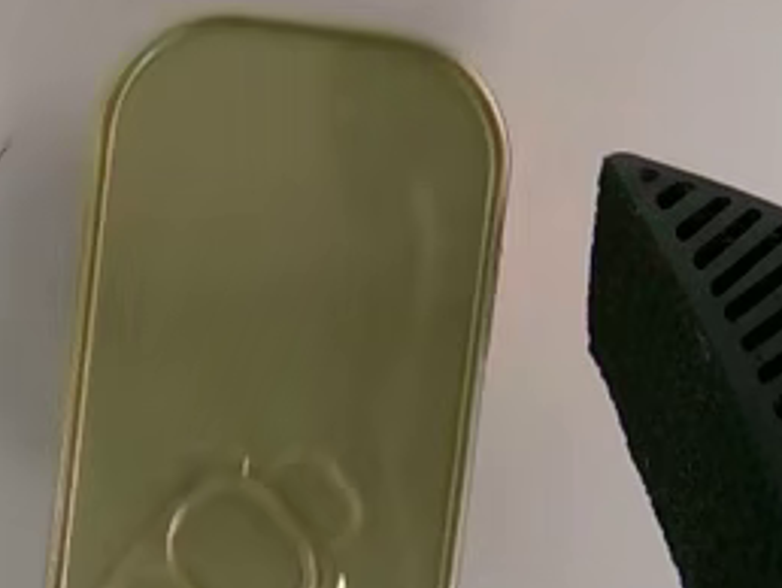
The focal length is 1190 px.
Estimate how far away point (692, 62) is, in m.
0.201
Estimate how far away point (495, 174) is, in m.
0.204
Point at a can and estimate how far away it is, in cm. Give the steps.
Position in the image: (286, 380)
Endpoints: (70, 363), (473, 410)
Size in pixels = √((473 − 70)² + (410 − 363)²) = 406 px
True size ≈ 7.1 cm
Distance = focal length × true size / size in pixels = 1190 × 7.1 / 406 = 20.8 cm
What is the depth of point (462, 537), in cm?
20.6
